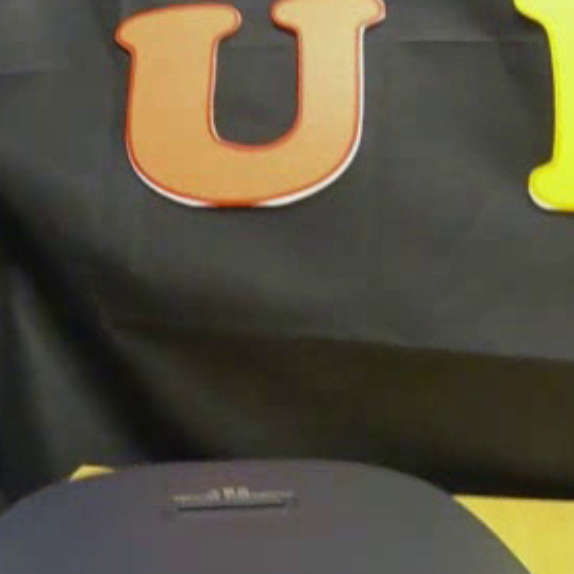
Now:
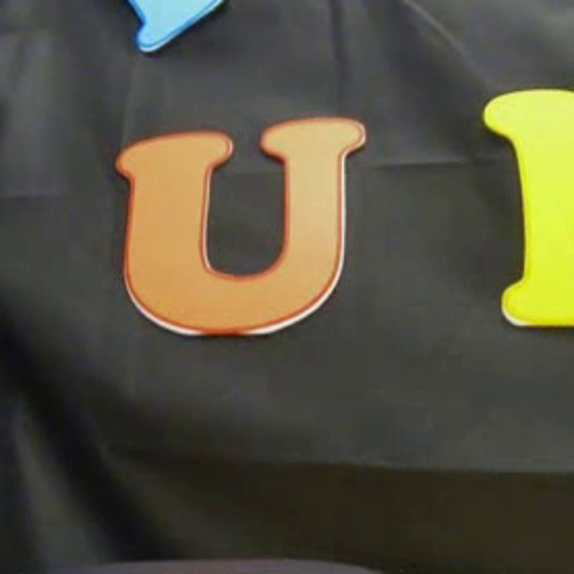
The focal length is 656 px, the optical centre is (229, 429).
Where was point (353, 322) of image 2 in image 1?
[371, 195]
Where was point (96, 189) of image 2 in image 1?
[94, 62]
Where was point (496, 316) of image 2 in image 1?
[522, 197]
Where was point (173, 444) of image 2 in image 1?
[181, 322]
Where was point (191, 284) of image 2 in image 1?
[199, 155]
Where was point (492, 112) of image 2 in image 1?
out of view
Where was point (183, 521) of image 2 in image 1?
[193, 397]
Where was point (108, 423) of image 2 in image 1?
[113, 302]
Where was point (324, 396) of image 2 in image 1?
[340, 274]
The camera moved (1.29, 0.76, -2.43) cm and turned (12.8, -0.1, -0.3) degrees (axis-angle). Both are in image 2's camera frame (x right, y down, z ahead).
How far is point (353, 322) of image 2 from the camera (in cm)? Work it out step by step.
Same point in image 1: (371, 195)
Lens distortion: too large to triangulate
Estimated depth: about 65.3 cm
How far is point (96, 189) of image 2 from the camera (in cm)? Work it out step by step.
Same point in image 1: (94, 62)
Lens distortion: too large to triangulate
Estimated depth: about 78.7 cm
